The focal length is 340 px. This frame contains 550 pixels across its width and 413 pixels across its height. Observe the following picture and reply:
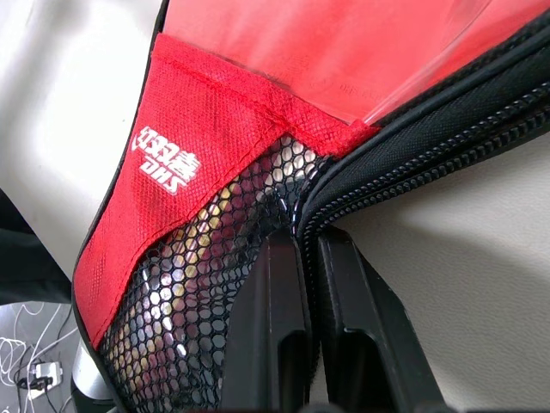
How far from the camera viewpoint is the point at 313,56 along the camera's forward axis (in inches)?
4.28

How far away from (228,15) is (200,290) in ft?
0.342

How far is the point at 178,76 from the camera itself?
0.126 meters

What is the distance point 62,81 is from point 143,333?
0.235 m

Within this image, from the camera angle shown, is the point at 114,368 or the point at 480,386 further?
the point at 114,368

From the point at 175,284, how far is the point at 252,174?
0.141 feet

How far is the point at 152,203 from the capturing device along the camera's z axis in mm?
118

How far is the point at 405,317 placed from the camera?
64 mm

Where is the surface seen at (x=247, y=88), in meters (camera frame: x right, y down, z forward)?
(-0.007, -0.038, 0.110)

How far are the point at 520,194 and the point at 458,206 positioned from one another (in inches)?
0.57

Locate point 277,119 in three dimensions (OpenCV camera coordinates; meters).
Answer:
(0.002, -0.025, 0.098)

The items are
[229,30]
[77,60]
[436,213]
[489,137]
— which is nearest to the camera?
[489,137]

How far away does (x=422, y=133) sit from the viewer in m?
0.071

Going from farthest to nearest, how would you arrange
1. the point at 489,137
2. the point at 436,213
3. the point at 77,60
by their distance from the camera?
the point at 77,60, the point at 436,213, the point at 489,137

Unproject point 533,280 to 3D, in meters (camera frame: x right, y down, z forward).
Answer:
(0.065, 0.018, 0.083)

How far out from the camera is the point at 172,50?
0.133m

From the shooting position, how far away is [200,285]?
105 mm

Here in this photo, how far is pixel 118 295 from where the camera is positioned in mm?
124

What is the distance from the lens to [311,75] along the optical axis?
4.30 inches

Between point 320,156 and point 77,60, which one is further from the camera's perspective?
point 77,60

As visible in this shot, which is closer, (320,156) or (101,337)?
(320,156)
